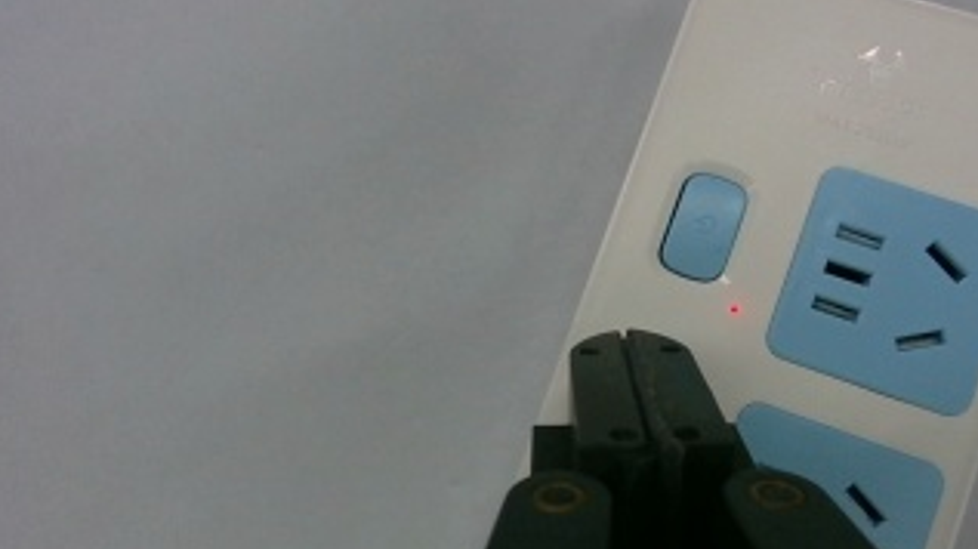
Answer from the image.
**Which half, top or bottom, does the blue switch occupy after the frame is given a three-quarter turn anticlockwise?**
Bottom

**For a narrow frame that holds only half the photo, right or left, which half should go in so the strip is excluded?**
Left

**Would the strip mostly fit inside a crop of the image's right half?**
Yes

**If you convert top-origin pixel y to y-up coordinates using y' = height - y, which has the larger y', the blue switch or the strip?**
The strip

